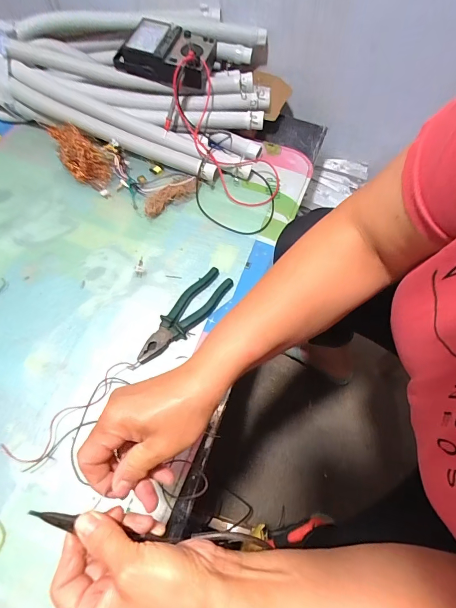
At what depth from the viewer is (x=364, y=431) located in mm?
749

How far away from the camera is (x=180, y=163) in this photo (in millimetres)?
664

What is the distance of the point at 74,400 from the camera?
51.0 cm

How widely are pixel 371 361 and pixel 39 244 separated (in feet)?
2.392

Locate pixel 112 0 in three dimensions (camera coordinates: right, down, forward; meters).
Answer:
(-0.256, -0.672, 0.756)

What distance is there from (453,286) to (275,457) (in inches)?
24.30

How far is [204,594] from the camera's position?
8.56 inches

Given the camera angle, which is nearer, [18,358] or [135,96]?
[18,358]

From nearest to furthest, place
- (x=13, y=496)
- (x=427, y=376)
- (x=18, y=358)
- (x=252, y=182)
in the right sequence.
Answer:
1. (x=427, y=376)
2. (x=13, y=496)
3. (x=18, y=358)
4. (x=252, y=182)

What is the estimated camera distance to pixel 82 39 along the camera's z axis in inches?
27.08

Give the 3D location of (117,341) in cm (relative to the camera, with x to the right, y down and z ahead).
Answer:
(-17.5, 6.0, 54.4)

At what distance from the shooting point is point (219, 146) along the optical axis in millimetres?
697

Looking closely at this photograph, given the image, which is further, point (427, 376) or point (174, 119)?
point (174, 119)

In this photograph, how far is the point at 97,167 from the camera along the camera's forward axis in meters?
0.647

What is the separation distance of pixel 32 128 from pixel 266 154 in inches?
19.72

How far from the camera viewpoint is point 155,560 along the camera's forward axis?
224 mm

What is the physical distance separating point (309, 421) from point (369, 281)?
541 mm

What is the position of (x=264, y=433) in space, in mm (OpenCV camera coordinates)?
(81, 289, 762)

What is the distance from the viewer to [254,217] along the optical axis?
2.093 ft

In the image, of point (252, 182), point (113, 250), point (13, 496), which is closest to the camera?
point (13, 496)

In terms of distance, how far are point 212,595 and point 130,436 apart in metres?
0.114

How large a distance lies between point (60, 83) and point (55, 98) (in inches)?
1.08

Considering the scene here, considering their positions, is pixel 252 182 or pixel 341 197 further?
pixel 341 197
